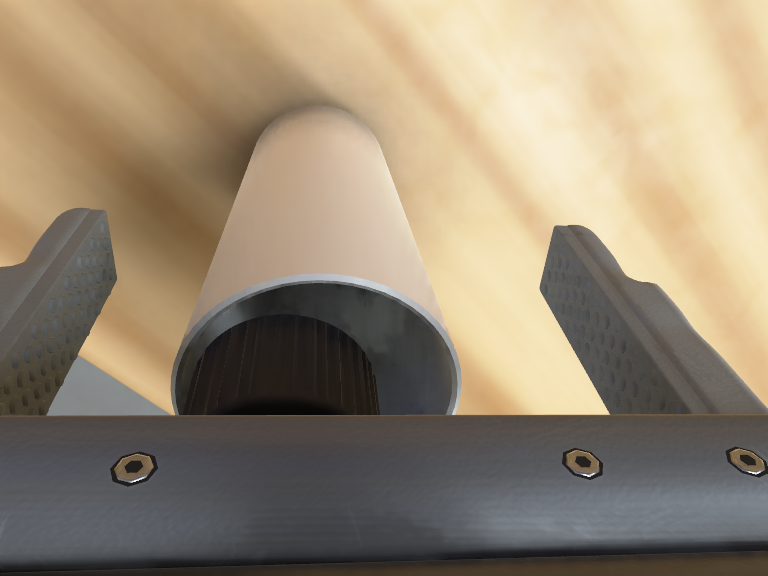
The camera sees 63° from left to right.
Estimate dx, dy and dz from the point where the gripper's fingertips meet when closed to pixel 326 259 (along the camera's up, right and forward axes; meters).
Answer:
(-0.004, 0.001, -0.042)

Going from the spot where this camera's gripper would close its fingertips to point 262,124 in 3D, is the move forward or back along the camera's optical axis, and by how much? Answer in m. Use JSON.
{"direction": "forward", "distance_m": 0.068}

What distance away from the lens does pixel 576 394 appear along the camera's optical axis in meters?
0.32

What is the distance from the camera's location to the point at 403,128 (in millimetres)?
237

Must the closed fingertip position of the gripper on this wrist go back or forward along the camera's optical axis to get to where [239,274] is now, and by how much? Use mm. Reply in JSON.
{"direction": "back", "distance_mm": 40}

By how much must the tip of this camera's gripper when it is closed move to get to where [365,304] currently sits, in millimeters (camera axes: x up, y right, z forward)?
(-15, 6, 38)

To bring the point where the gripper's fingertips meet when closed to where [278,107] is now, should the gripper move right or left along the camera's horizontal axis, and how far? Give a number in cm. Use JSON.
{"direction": "left", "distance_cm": 2.6}

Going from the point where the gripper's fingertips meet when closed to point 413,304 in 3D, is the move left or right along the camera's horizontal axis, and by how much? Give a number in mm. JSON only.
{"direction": "right", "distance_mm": 18}

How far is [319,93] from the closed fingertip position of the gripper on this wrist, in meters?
0.09

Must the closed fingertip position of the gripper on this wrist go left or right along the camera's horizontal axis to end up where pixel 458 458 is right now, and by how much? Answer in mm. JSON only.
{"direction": "right", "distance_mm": 21}

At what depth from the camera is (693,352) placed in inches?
4.62

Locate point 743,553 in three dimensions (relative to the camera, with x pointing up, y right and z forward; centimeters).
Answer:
(-2.8, 3.7, 6.6)

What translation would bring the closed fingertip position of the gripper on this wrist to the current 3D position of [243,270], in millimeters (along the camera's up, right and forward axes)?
(-6, -16, -39)

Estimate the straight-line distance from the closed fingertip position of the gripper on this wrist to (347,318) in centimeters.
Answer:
4.1

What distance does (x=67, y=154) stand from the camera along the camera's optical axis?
0.23 metres

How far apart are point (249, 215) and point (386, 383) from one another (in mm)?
56

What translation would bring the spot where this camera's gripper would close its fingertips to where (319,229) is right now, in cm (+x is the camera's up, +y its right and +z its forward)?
(0.3, -0.2, -3.0)

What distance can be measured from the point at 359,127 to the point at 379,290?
0.12 m

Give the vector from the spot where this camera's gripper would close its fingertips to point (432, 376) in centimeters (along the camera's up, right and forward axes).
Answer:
(-3.0, 2.3, -1.3)

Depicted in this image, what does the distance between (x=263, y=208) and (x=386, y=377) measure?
5.5cm
